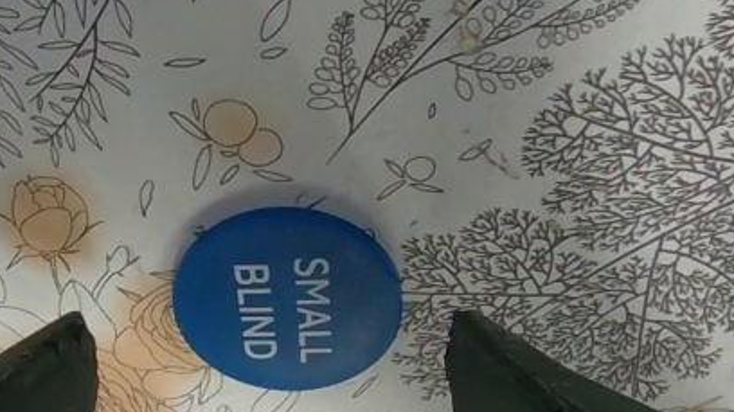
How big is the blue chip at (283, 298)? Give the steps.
True size ~ 4.7 cm
Opposite edges: (175, 298), (400, 298)
Size in the image = 400 - 175 = 225 px
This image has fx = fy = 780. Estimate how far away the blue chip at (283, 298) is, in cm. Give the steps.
Depth = focal length * true size / size in the image = 780 * 4.7 / 225 = 16.3 cm
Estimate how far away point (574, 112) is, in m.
0.139
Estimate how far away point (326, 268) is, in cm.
15.8
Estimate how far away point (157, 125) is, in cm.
14.5
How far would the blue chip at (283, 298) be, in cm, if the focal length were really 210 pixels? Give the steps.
Depth = focal length * true size / size in the image = 210 * 4.7 / 225 = 4.4 cm
